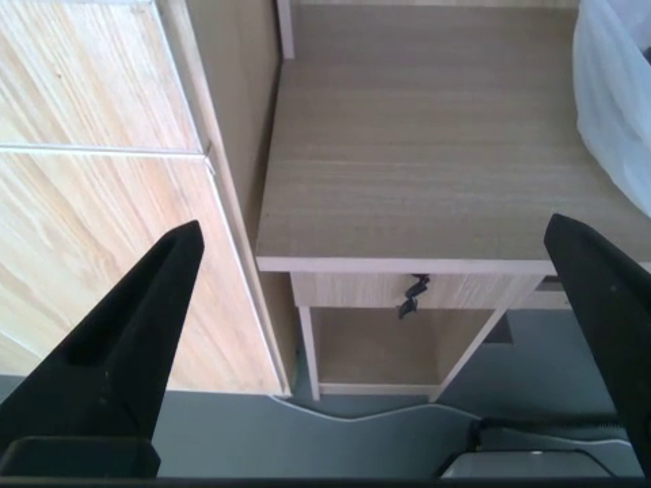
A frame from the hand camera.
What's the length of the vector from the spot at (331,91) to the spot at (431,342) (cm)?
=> 65.2 cm
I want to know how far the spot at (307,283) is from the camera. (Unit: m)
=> 0.519 m
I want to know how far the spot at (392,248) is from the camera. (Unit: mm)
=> 451 mm
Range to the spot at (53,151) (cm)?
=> 37.6 cm
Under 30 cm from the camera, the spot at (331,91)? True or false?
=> false
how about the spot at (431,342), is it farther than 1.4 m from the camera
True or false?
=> false
